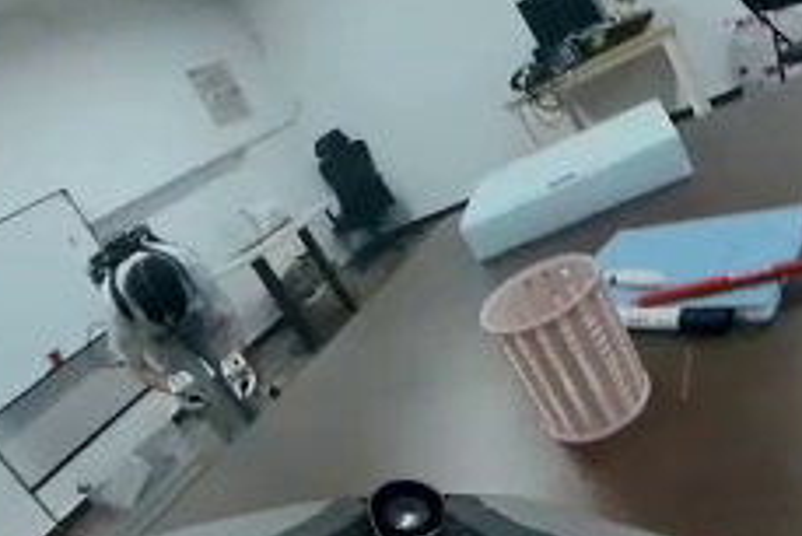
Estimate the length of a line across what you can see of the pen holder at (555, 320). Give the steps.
Physical span ~ 7.1 cm
Opposite edges: (521, 376), (621, 325)
Apparent span = sqrt((621 - 521)**2 + (376 - 325)**2) = 112 px
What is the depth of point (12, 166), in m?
2.923
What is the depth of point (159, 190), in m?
3.705
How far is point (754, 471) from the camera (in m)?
0.235
